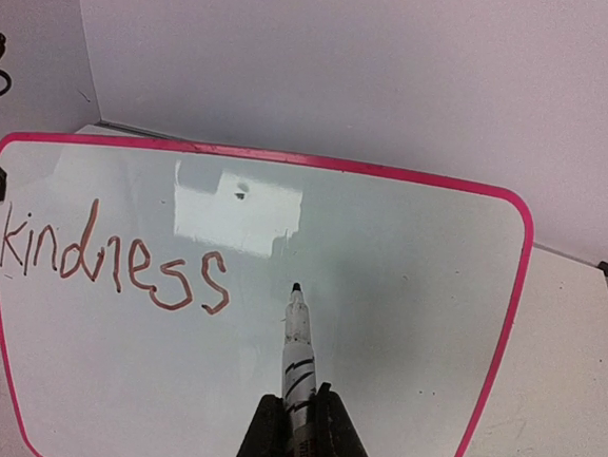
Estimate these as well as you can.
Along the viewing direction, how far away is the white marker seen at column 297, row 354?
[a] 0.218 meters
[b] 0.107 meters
[b] 0.107 meters
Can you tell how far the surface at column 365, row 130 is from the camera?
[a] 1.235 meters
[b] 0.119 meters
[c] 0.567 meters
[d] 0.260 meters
[c] 0.567 meters
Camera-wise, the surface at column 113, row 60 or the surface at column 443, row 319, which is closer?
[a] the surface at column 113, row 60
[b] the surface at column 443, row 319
[b] the surface at column 443, row 319
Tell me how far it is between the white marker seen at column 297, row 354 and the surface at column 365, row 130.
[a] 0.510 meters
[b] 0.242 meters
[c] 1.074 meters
[a] 0.510 meters
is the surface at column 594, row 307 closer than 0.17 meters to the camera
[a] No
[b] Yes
[a] No
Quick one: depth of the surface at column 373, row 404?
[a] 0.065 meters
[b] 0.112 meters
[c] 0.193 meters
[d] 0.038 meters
[c] 0.193 meters
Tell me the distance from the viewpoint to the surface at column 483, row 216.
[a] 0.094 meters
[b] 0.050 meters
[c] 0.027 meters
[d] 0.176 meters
[d] 0.176 meters
